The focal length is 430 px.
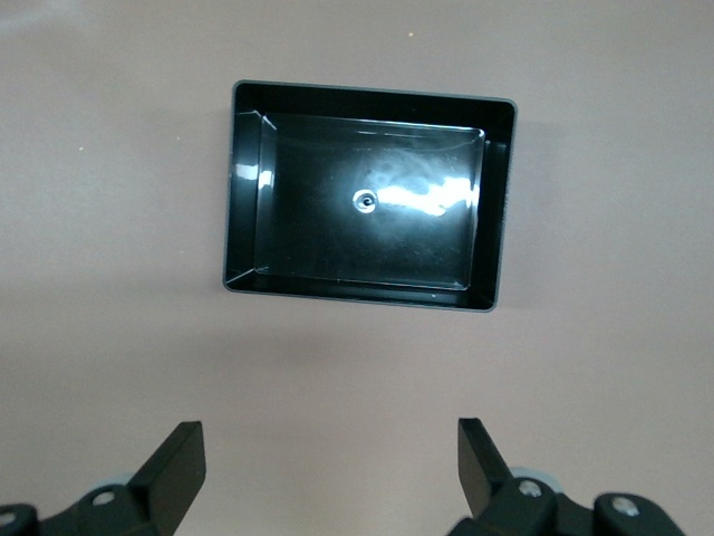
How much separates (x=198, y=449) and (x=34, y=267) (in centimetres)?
63.3

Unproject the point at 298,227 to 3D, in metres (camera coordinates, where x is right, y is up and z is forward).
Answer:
(-0.085, 0.059, 0.600)

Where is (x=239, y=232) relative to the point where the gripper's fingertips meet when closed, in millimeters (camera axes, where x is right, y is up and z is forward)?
(-141, 106, 380)

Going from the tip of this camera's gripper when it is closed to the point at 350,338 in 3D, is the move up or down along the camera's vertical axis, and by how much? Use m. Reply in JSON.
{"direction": "down", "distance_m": 0.038}

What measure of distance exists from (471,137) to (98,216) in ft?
1.741

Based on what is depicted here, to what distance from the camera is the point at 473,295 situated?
1.889 feet

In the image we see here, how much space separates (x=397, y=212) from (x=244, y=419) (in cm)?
37.2

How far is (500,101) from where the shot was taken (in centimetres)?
48.2

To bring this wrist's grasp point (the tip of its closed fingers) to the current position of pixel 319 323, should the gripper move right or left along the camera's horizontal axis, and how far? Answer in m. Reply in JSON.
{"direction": "left", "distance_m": 0.046}

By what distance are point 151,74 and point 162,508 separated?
618 millimetres

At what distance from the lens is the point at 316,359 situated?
24.31 inches

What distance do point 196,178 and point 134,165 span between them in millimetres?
90

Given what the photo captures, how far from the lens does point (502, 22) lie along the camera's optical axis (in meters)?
0.561

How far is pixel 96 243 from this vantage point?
0.611 m

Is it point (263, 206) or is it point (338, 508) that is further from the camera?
point (338, 508)

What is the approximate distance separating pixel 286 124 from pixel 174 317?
0.316 m

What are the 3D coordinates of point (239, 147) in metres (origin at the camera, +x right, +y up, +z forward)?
(-0.147, 0.148, 0.524)

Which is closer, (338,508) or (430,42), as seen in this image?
(430,42)

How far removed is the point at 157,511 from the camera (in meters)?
0.115

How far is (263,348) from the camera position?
0.619m

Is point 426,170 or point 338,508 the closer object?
point 426,170

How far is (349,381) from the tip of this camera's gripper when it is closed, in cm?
46.6

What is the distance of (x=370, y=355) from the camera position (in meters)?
0.614

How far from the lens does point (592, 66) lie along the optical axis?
56.3 centimetres

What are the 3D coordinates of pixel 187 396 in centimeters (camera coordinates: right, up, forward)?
(-25.2, -18.7, 63.1)
